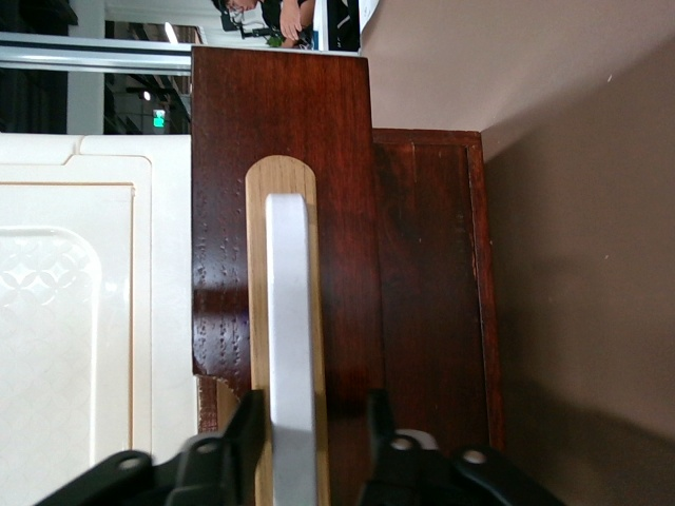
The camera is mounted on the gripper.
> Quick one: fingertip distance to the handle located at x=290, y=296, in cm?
4.4 cm.
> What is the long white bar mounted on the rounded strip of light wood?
A handle
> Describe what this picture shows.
A gripper's two black fingers reach toward a white bar on a light wood backing, mounted on dark reddish-brown wood between a white panel and a beige wall.
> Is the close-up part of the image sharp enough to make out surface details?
Yes, it is fairly clear, and grain and small marks can be seen on the dark wood.
